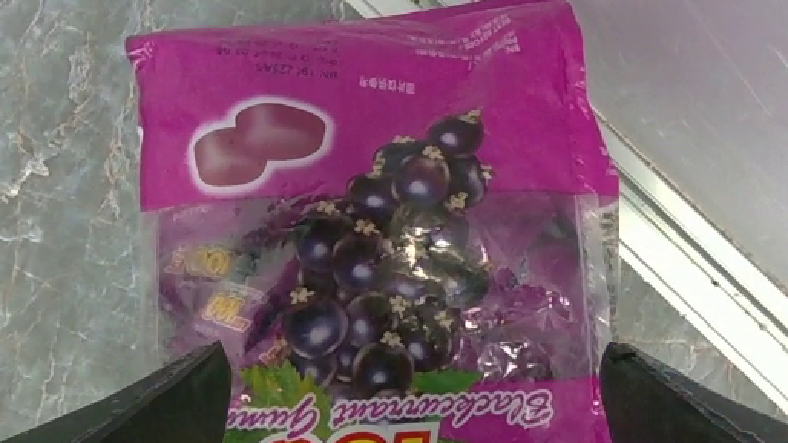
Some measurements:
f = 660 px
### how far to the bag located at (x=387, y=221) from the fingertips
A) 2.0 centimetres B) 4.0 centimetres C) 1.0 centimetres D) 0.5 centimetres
B

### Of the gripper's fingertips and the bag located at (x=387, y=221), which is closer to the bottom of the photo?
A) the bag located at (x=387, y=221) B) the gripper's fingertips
B

